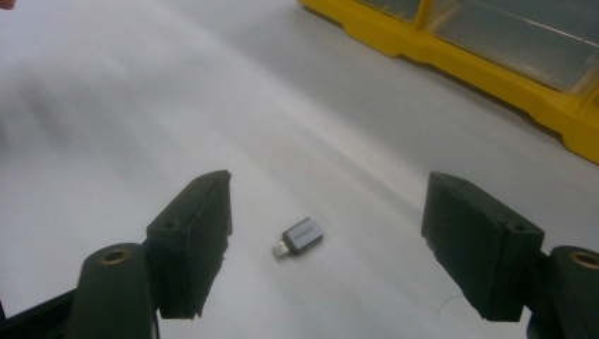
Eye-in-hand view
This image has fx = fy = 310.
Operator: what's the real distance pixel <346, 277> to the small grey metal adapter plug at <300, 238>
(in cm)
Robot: about 3.2 cm
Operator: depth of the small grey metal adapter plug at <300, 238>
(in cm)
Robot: about 16.7 cm
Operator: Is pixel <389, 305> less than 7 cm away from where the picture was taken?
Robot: no
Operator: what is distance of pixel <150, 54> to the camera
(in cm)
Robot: about 27.4 cm
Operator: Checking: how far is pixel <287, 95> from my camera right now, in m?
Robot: about 0.238 m
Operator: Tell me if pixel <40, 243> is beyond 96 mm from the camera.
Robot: yes
